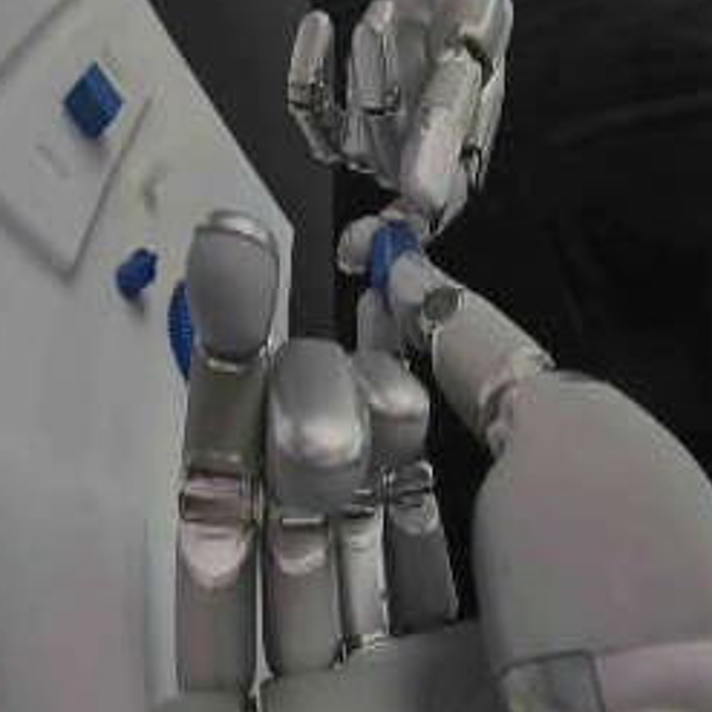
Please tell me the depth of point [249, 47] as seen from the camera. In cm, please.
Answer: 33.8 centimetres or so.
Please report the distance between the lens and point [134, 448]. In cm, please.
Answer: Depth: 15.6 centimetres.
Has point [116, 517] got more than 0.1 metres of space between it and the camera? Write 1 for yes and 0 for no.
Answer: 1
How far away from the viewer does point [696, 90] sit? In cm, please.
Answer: I'd estimate 67.9 centimetres.
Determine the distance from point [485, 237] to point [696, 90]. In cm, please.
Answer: It's about 70.9 centimetres.
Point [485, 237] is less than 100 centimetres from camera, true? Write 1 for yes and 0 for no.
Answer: 1
